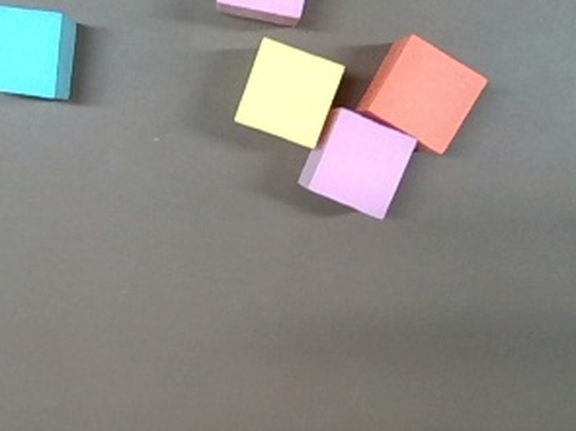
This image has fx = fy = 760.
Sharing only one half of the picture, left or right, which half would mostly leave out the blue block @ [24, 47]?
right
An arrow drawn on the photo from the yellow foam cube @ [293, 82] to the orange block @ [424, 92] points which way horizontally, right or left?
right
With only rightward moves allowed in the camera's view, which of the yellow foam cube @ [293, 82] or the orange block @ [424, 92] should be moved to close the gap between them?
the yellow foam cube
